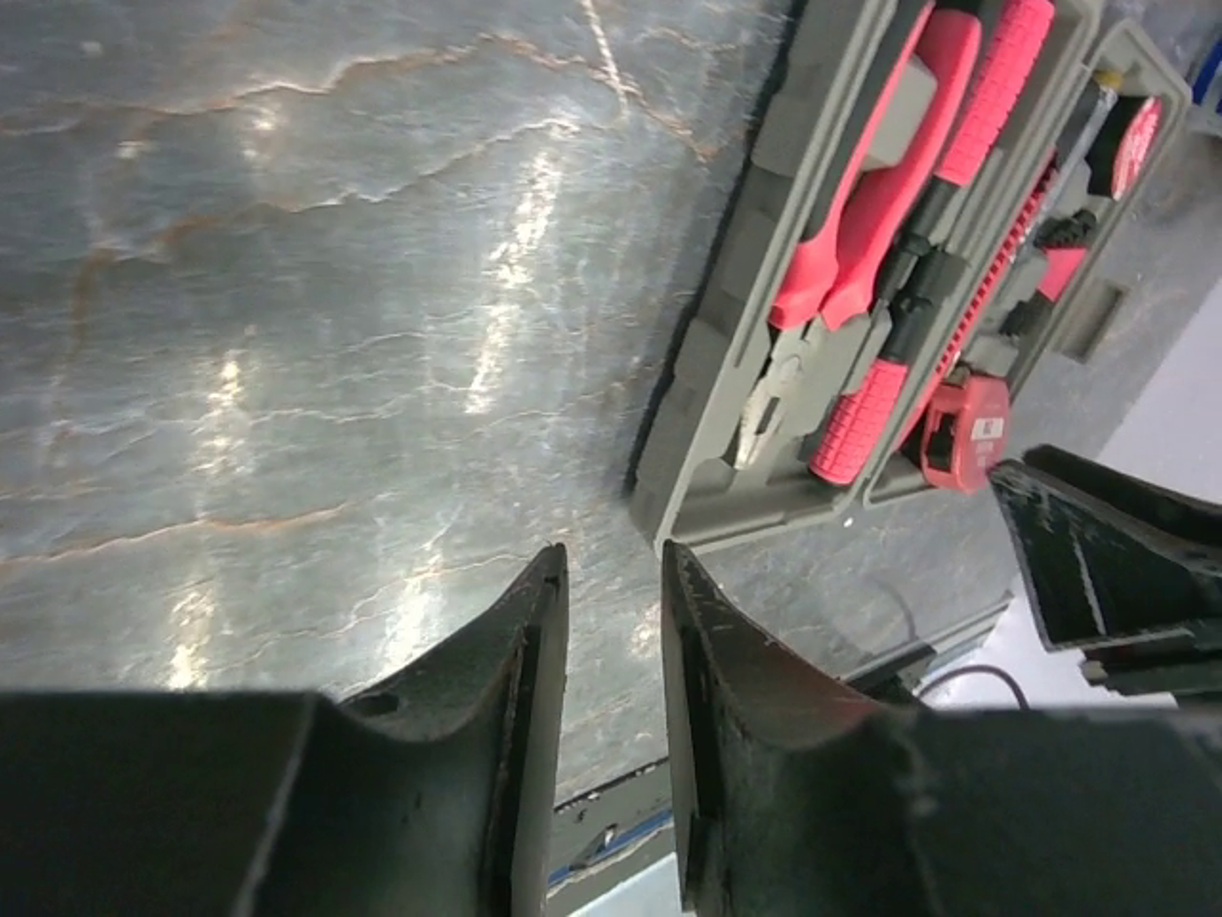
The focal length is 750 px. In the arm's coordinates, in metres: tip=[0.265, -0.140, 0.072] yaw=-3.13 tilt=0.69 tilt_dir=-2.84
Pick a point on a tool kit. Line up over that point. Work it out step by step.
Tool kit: at (951, 153)
Where the gripper would land: (451, 411)
Gap right in the picture ≈ 0.161 m
Gap up in the picture ≈ 0.039 m
Picture right, in the arm's axes = (cos(yaw), sin(yaw)) = (cos(-3.13), sin(-3.13)) = (-1.000, -0.012)
Picture up, in the arm's axes = (-sin(yaw), cos(yaw)) = (0.012, -1.000)
Move = gap right * picture right + gap up * picture up = 0.161 * (-1.000, -0.012) + 0.039 * (0.012, -1.000) = (-0.161, -0.041) m
Goal = tip + move = (0.265, -0.140) + (-0.161, -0.041) = (0.104, -0.181) m
Distance to move = sqrt((-0.161)^2 + (-0.041)^2) = 0.166 m
Lined up before moving (within 0.02 m)? 0.166 >= 0.02, so no
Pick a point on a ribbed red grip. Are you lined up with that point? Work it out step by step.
Ribbed red grip: at (986, 115)
Where the gripper would land: (451, 411)
Gap right in the picture ≈ 0.173 m
Gap up in the picture ≈ 0.049 m
Picture right, in the arm's axes = (cos(yaw), sin(yaw)) = (cos(-3.13), sin(-3.13)) = (-1.000, -0.012)
Picture up, in the arm's axes = (-sin(yaw), cos(yaw)) = (0.012, -1.000)
Move = gap right * picture right + gap up * picture up = 0.173 * (-1.000, -0.012) + 0.049 * (0.012, -1.000) = (-0.172, -0.051) m
Goal = tip + move = (0.265, -0.140) + (-0.172, -0.051) = (0.093, -0.191) m
Distance to move = sqrt((-0.172)^2 + (-0.051)^2) = 0.179 m
Lined up (within 0.02 m)? 0.179 >= 0.02, so no
